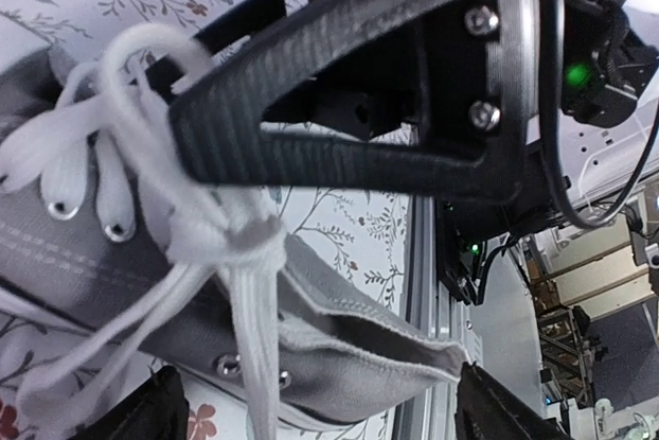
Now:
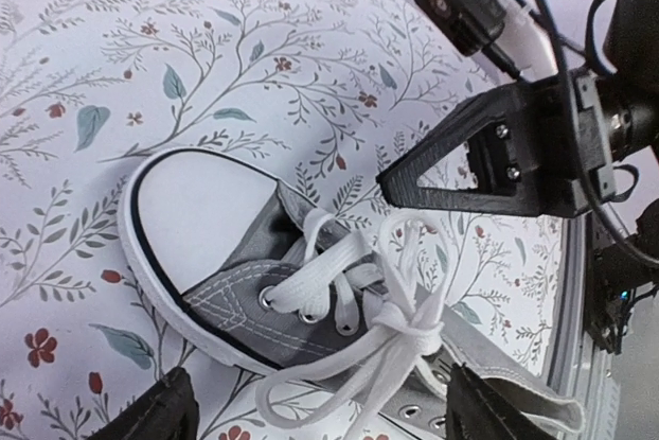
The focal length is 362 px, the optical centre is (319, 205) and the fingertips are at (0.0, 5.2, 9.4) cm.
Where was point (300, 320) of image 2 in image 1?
[50, 215]
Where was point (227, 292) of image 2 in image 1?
out of view
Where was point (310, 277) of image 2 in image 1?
[53, 128]
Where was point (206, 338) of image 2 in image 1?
out of view
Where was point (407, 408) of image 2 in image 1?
[224, 360]
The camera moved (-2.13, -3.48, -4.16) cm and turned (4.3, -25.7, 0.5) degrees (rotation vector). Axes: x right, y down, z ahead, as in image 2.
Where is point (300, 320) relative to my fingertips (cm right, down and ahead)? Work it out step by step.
Same point in image 1: (50, 215)
Lens distortion: significant, but it mostly cancels in the depth
Corrected for the turn = (50, 215) rotated by (-4.3, 25.7, -0.5) degrees = (249, 240)
Parallax in y = 240 − 320 = -80 px
Pixels from centre = 240 − 205 = 35 px
Depth = (focal length × move down − pixels from centre × move ahead) / parallax = (362 × (-3.48) − 35 × (-4.16)) / (-80) = (-1259.76 − (-145.6)) / (-80) = -1114.16 / (-80) = 13.9 cm
Right of the camera ≈ -0.8 cm
Down from the camera ≈ 4.6 cm
Offset = (right, down, depth) − fingertips = (-0.8, 4.6, 13.9) − (0.0, 5.2, 9.4) = (-0.8, -0.6, 4.5) cm
Between the fingers? no
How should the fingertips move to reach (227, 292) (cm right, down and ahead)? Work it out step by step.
Same point in image 1: out of view, so can't triangulate
Depth by eye ≈ 12.6 cm
Right of the camera ≈ -3.4 cm
Down from the camera ≈ 3.1 cm
Offset = (right, down, depth) − fingertips = (-3.4, 3.1, 12.6) − (0.0, 5.2, 9.4) = (-3.4, -2.1, 3.2) cm
Between the fingers? no
